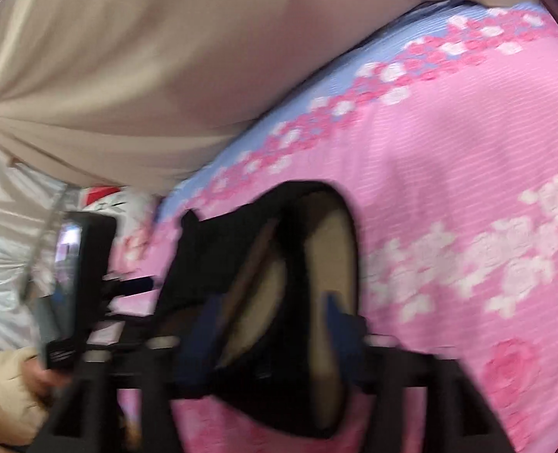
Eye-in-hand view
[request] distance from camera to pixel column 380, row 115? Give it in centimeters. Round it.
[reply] roughly 26 centimeters
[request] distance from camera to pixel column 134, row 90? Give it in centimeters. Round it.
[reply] roughly 33 centimeters
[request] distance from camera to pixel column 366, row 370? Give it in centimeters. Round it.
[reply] roughly 6 centimeters
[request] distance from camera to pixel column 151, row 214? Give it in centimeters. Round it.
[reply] roughly 78 centimeters
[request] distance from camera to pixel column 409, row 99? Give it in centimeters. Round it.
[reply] roughly 23 centimeters
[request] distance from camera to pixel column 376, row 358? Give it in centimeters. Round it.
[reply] roughly 7 centimeters
